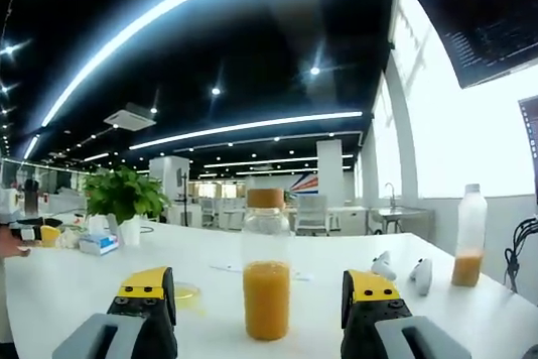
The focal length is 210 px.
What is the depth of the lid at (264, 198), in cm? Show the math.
Real size ≈ 4.7 cm
Opposite edges: (247, 198), (283, 198)
Size in the image = 283 - 247 = 36 px
Depth = focal length · real size / size in the image = 210 · 4.7 / 36 = 27.4 cm
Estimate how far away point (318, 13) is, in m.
1.93
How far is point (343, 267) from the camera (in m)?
0.53
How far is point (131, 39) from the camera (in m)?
2.06
